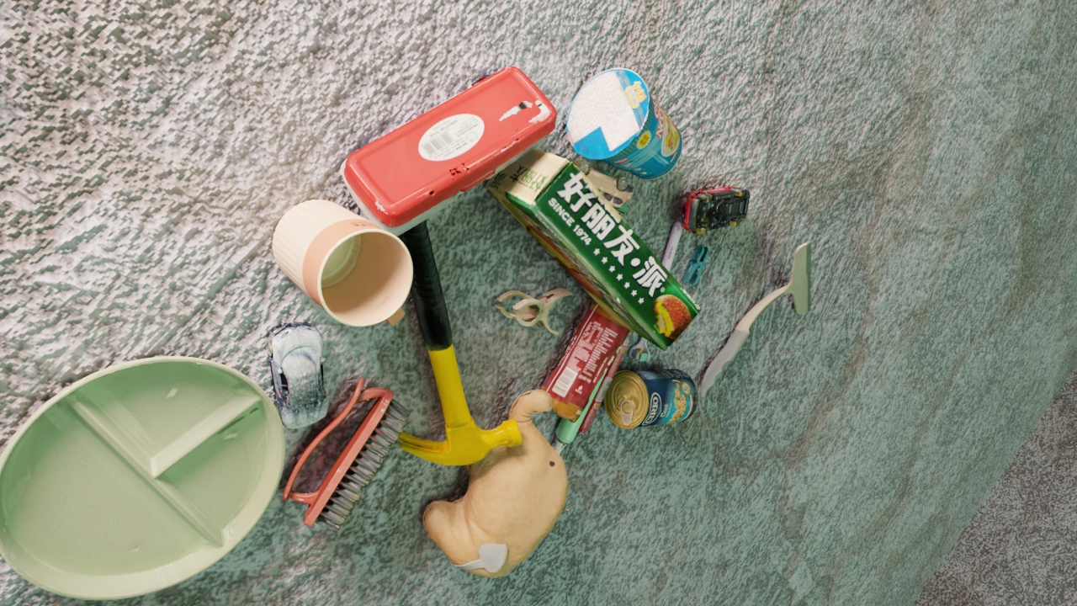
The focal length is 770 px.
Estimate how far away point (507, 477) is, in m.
0.854
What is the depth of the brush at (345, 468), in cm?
75.7
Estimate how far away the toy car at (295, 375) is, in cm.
71.2
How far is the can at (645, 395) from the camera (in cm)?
103.0
